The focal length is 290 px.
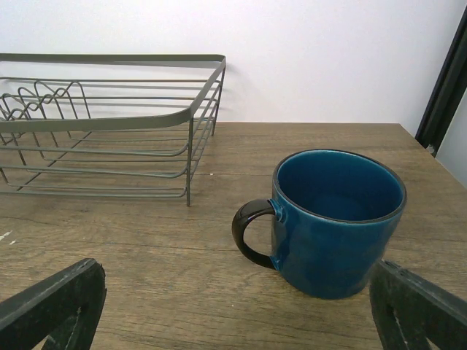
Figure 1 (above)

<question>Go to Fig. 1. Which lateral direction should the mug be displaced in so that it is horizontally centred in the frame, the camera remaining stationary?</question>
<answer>left</answer>
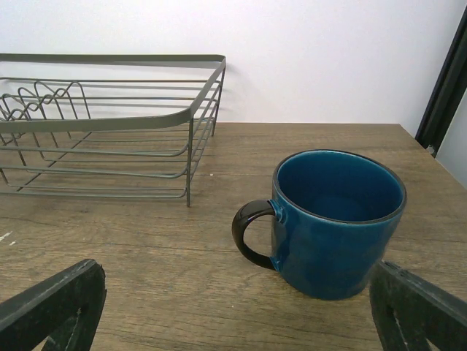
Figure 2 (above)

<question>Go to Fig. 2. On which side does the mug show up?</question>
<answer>right</answer>
